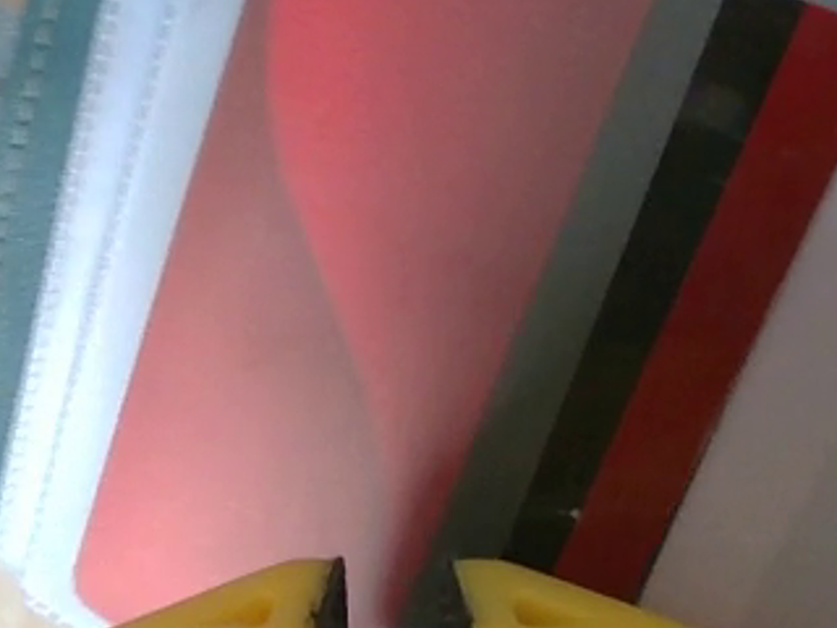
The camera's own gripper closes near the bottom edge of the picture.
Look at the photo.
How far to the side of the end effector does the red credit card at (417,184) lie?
0.002 m to the right.

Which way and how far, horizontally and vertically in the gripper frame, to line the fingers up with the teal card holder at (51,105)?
0.037 m to the left and 0.035 m up.

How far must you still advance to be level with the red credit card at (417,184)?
Roughly 0.013 m.

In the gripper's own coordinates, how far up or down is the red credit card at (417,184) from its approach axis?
0.037 m up.

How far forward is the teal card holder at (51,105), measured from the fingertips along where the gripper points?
Roughly 0.036 m.

